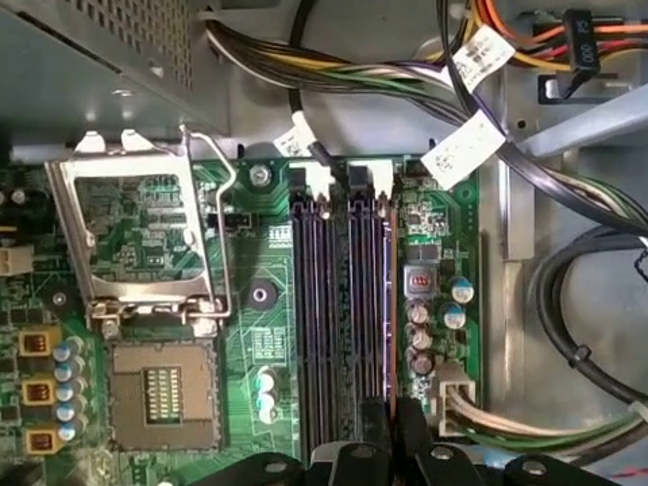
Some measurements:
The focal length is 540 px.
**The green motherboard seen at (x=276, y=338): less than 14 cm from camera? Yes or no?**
No

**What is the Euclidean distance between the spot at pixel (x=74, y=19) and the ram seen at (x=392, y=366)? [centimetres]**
~14.0 cm

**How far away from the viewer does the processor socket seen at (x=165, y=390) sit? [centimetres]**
It's roughly 20.1 cm from the lens.

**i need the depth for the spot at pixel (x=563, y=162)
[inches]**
I'd estimate 7.3 in.

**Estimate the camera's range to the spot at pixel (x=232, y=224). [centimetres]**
Roughly 18.8 cm.

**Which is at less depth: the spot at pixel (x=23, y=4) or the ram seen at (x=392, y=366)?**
The spot at pixel (x=23, y=4) is closest.

